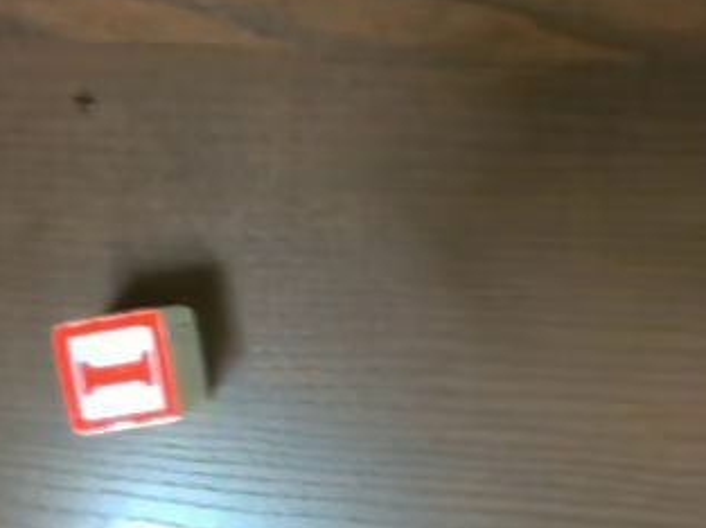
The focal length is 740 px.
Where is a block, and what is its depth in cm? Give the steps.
Position in the image: (129, 355)
Endpoints: (122, 315), (139, 424)
Apparent size = √((139 − 122)² + (424 − 315)²) = 110 px
Actual size ≈ 2.9 cm
Depth = focal length × actual size ÷ apparent size = 740 × 2.9 ÷ 110 = 19.5 cm
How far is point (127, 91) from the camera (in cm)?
21.3
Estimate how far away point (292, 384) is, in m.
0.22
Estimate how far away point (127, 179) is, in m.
0.22
